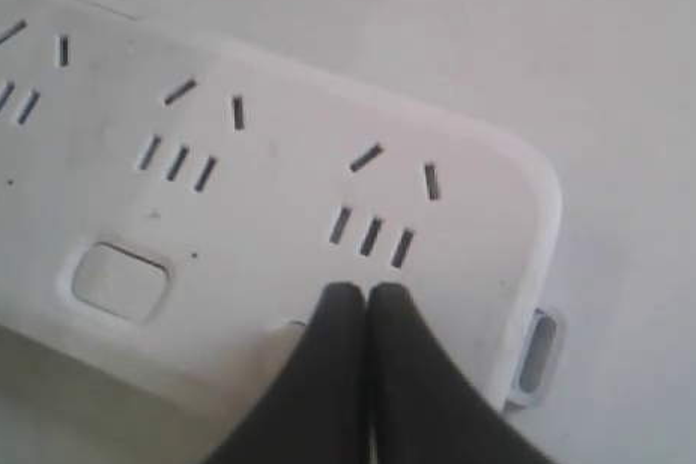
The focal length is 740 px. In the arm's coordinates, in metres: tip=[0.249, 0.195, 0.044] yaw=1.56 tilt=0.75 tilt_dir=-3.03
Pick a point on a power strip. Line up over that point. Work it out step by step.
Power strip: at (134, 194)
Spot straight below the gripper: (361, 391)
Offset right in the picture ≈ -0.037 m
Offset up in the picture ≈ 0.031 m
Picture right, in the arm's axes = (cos(yaw), sin(yaw)) = (cos(1.56), sin(1.56)) = (0.011, 1.000)
Picture up, in the arm's axes = (-sin(yaw), cos(yaw)) = (-1.000, 0.011)
Move = offset right × picture right + offset up × picture up = -0.037 × (0.011, 1.000) + 0.031 × (-1.000, 0.011) = (-0.031, -0.037) m
Goal = tip + move = (0.249, 0.195) + (-0.031, -0.037) = (0.218, 0.158) m
Distance to move = √((-0.031)² + (-0.037)²) = 0.048 m
Lined up already (within 0.02 m)? 0.048 ≥ 0.02, so no
